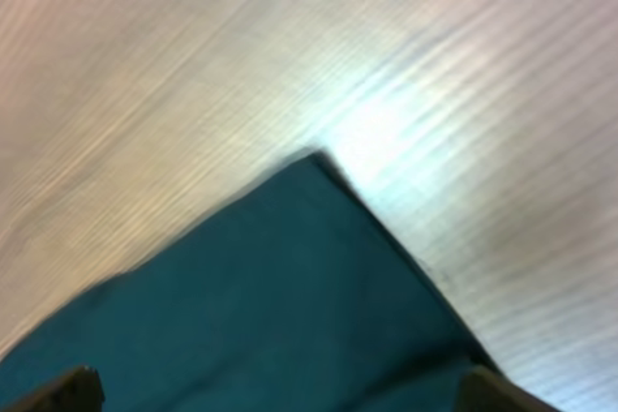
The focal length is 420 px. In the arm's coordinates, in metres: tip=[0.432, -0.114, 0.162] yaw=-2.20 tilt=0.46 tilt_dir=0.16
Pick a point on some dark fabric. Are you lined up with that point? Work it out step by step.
Dark fabric: at (279, 347)
Going straight down, the gripper lands at: (372, 263)
Error right in the picture ≈ -0.057 m
Error up in the picture ≈ -0.059 m
Picture right, in the arm's axes = (cos(yaw), sin(yaw)) = (cos(-2.20), sin(-2.20)) = (-0.589, -0.808)
Picture up, in the arm's axes = (-sin(yaw), cos(yaw)) = (0.808, -0.589)
Move = error right · picture right + error up · picture up = -0.057 · (-0.589, -0.808) + (-0.059) · (0.808, -0.589) = (-0.014, 0.081) m
New position = tip + move = (0.432, -0.114) + (-0.014, 0.081) = (0.418, -0.033) m
Distance to move = √((-0.014)² + 0.081²) = 0.082 m
Lined up (within 0.02 m)? 0.082 ≥ 0.02, so no
